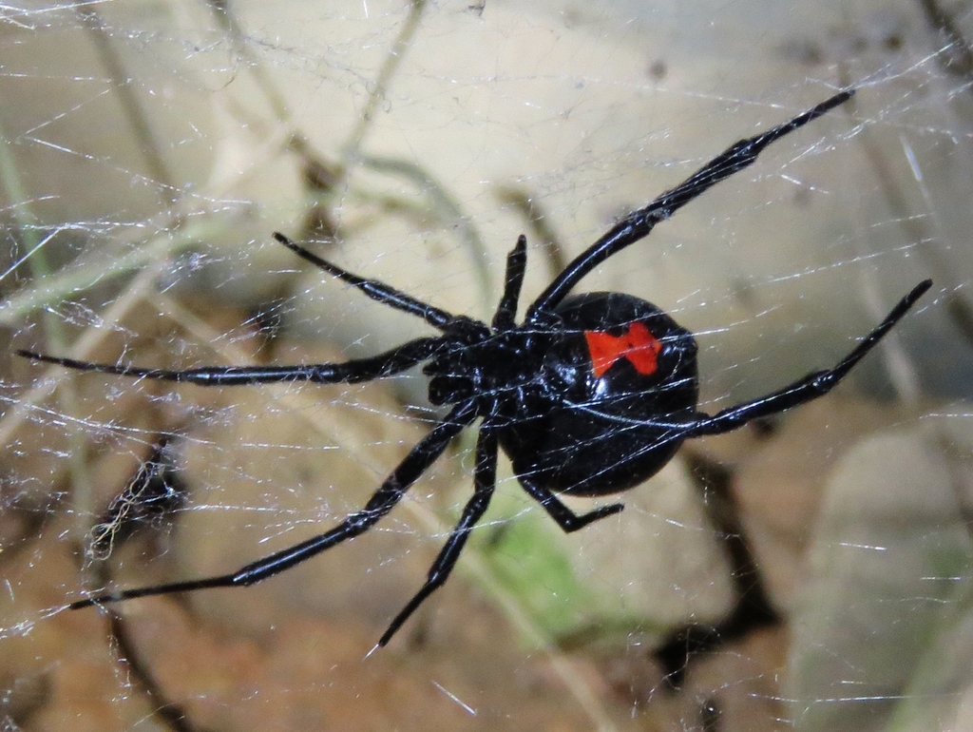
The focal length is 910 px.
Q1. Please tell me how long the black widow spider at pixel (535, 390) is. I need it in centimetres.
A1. 3.8 centimeters

